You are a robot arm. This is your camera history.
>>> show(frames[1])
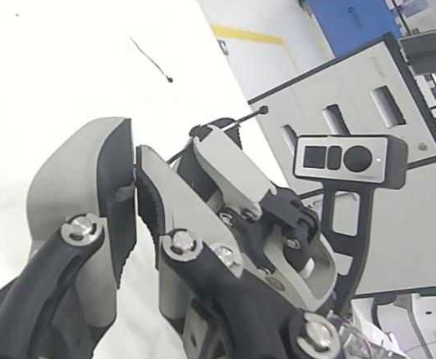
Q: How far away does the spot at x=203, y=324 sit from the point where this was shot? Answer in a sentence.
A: The camera sees the spot at x=203, y=324 at a depth of 8.8 cm.
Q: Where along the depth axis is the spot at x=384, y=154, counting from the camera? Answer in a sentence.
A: Looking through the camera, the spot at x=384, y=154 is about 26.7 cm away.
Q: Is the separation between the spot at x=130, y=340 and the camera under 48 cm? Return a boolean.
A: true
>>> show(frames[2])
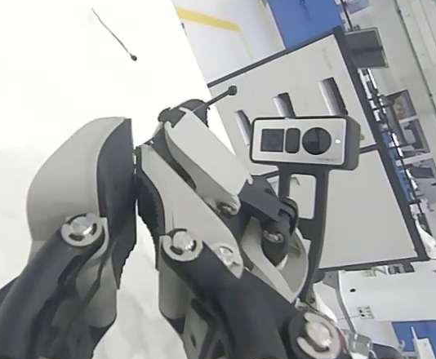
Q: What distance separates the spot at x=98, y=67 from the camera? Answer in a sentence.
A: The distance from the camera to the spot at x=98, y=67 is 37.6 cm.
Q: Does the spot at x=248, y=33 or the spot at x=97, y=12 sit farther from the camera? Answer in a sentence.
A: Between the spot at x=248, y=33 and the spot at x=97, y=12, the more distant from the lens is the spot at x=248, y=33.
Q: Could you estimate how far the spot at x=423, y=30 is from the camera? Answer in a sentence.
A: From the lens, the spot at x=423, y=30 is about 413.7 cm away.
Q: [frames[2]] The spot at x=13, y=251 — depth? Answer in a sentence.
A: The spot at x=13, y=251 has a depth from the camera of 23.0 cm.
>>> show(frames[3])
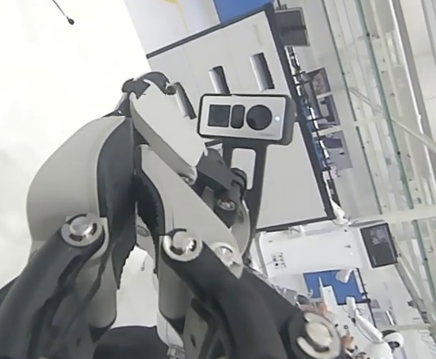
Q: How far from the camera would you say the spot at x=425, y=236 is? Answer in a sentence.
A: The spot at x=425, y=236 lies at roughly 484.1 cm from the camera.
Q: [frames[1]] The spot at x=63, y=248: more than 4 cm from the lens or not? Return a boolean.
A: true
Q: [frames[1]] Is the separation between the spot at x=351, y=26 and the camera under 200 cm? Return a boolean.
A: false
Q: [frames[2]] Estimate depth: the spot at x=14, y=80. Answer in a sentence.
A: In camera coordinates, the spot at x=14, y=80 has a depth of 26.2 cm.
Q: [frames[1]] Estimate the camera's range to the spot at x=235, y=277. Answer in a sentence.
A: The camera depth at the spot at x=235, y=277 is 8.9 cm.
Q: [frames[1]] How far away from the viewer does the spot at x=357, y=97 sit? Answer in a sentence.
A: The spot at x=357, y=97 sits 90.5 cm from the camera.
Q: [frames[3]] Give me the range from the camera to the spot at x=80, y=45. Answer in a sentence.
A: The distance from the camera to the spot at x=80, y=45 is 43.0 cm.
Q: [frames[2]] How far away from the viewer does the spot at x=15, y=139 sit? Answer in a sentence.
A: The spot at x=15, y=139 is at a depth of 25.1 cm.
